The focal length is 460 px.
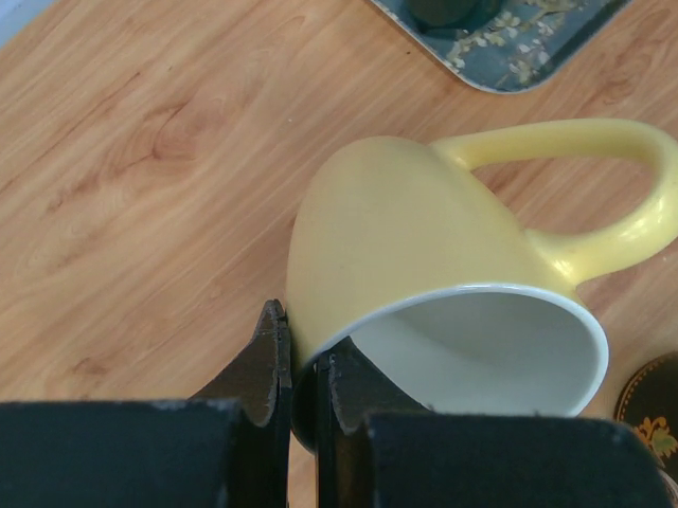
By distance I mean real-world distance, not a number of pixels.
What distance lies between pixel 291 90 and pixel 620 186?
0.235m

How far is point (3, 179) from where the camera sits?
32.3 cm

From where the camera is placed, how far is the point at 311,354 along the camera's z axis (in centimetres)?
10.0

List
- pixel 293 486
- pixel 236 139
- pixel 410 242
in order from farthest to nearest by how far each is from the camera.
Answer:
1. pixel 236 139
2. pixel 410 242
3. pixel 293 486

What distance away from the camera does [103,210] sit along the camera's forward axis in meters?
0.319

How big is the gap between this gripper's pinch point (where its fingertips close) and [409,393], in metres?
0.045

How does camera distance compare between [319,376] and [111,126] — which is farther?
[111,126]

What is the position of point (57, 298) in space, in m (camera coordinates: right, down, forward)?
(-0.200, 0.032, 0.311)

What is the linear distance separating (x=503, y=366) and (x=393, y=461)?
122 millimetres

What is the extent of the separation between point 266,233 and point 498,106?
0.185m

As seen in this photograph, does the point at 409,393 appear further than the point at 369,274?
Yes

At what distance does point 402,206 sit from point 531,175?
0.760 feet

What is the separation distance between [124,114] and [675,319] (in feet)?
1.322

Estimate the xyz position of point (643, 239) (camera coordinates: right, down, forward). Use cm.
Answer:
(6.6, -0.3, 10.2)

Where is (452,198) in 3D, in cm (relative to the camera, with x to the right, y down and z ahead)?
(3.0, -1.5, 12.4)

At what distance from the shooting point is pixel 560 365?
5.01 inches

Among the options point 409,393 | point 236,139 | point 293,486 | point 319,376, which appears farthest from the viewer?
point 236,139

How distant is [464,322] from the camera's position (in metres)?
0.156

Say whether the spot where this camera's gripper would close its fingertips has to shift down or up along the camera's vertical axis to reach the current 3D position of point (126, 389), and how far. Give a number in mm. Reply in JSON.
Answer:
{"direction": "down", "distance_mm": 74}

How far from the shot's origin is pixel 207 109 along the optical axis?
32.8cm

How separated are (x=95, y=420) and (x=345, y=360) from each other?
68mm

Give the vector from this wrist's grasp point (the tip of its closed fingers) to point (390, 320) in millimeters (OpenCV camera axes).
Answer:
(29, 5, 18)

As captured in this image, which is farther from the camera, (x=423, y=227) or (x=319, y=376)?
(x=423, y=227)

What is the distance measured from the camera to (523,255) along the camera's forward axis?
107mm

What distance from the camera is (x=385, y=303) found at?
0.316 ft

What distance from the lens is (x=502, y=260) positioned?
0.338ft

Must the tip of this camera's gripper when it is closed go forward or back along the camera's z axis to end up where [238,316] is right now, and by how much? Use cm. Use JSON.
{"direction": "forward", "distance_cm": 16.0}
